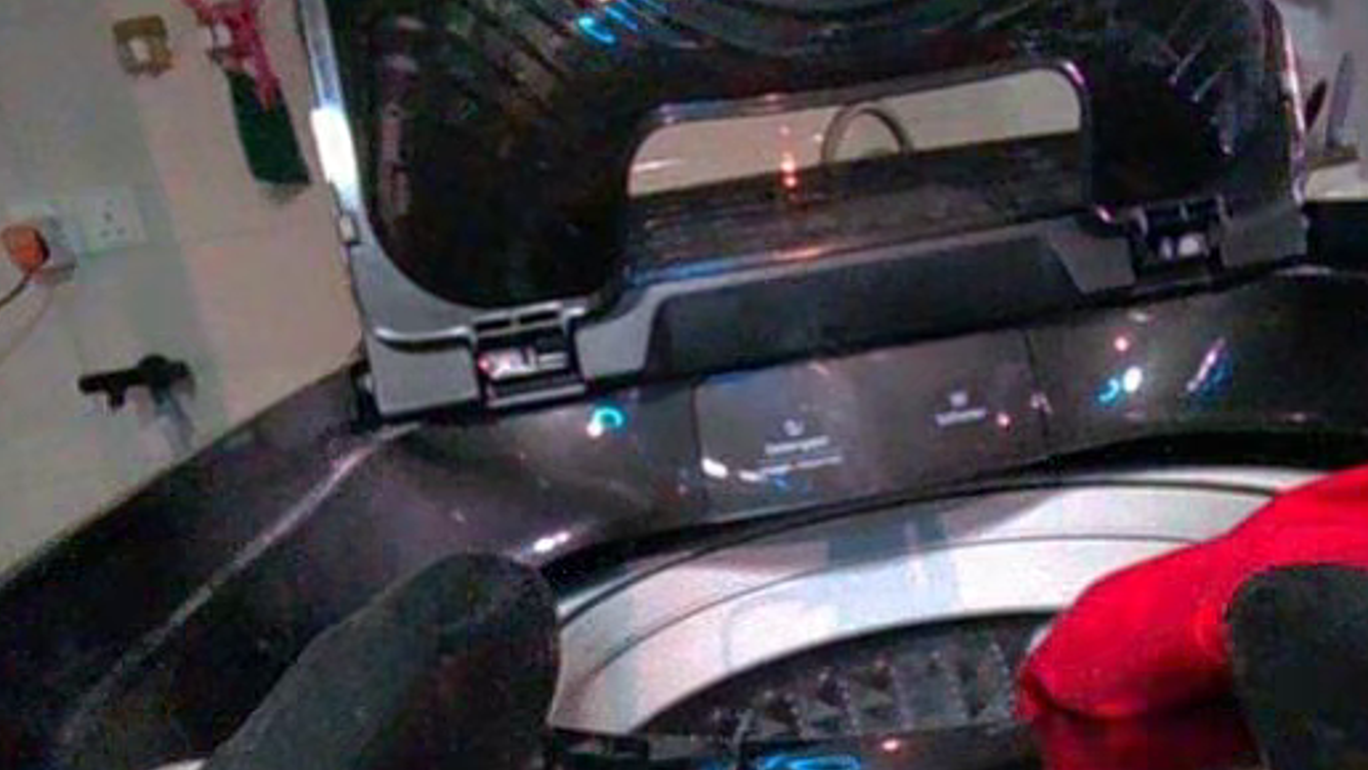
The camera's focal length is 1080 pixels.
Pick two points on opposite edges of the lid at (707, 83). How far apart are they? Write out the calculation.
Actual span ≈ 44.1 cm
Opposite edges: (316, 140), (1265, 4)
Span in the image = √((1265 − 316)² + (140 − 4)²) = 959 px
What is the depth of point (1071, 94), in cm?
53.1
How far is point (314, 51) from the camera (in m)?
0.452
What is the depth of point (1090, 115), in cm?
50.0
